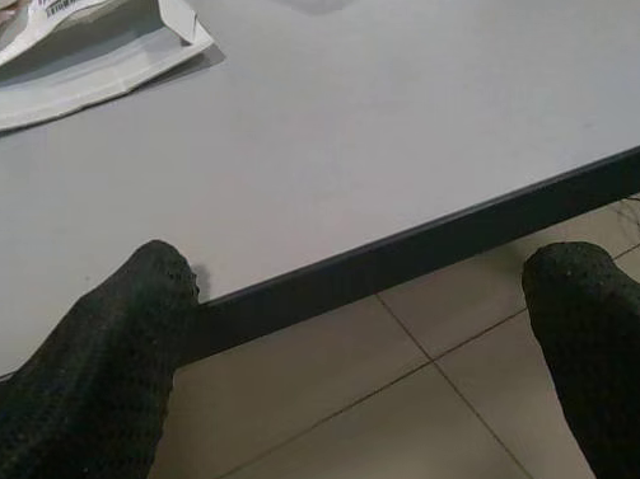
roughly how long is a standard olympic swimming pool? 50 metres
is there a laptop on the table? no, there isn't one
Find the depth of the point at [215, 460]. Use centimetres. Answer in a sentence. The camera is separated from the point at [215, 460] by 83.1 centimeters.
From this vantage point, how far off is the point at [152, 352]? Use centimetres. Answer in a sentence. The distance from the camera to the point at [152, 352] is 7.9 centimeters.
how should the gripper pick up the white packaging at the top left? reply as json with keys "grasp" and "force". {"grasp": "pinch a raised edge", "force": "light"}
Am I right that the point at [59, 266] is closer to the camera than the point at [155, 305], or not? Return a boolean. false
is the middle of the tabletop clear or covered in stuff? it's clear, with nothing sitting on it.
Which is farther out, the barcode packet at [59, 24] or the point at [555, 348]? Answer in a sentence. Between the point at [555, 348] and the barcode packet at [59, 24], the one that lies farther from the camera is the barcode packet at [59, 24].
